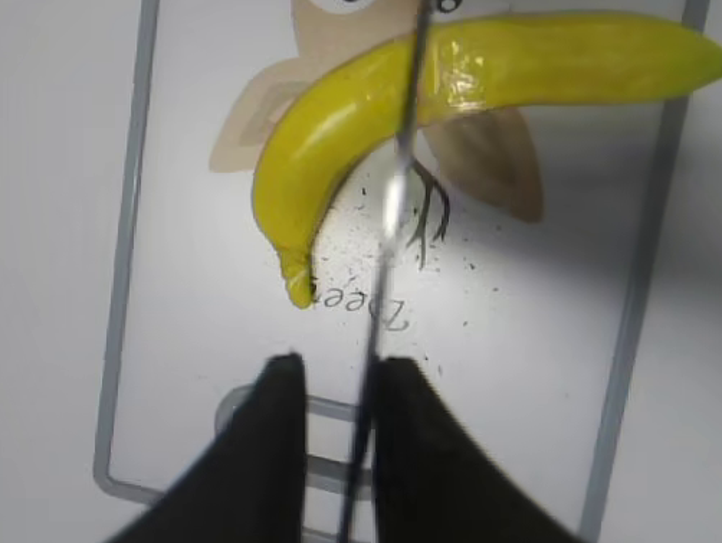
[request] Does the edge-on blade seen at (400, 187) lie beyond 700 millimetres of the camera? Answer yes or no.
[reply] No
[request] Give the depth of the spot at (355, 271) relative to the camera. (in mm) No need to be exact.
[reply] 309 millimetres
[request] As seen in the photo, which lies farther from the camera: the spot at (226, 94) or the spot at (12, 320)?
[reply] The spot at (12, 320)
